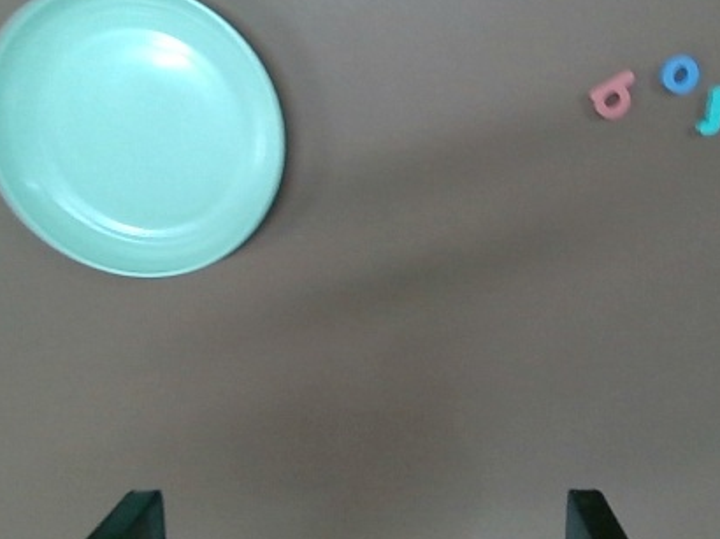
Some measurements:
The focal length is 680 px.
The left/right displacement of the round pale mint-green plate at (130, 127) relative to the tool tip is 183 mm to the left.
Viewed through the wrist-mounted camera, the round pale mint-green plate at (130, 127) is displaced vertically from the gripper's boresight by 118 mm up.
